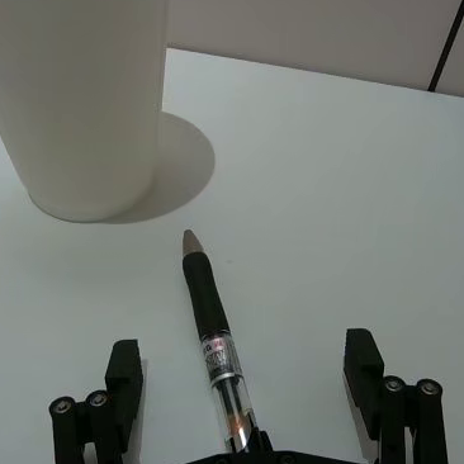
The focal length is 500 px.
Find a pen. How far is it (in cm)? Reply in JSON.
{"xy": [241, 432], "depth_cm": 16.3}
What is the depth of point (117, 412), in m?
0.143
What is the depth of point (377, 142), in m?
0.297
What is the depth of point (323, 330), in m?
0.207
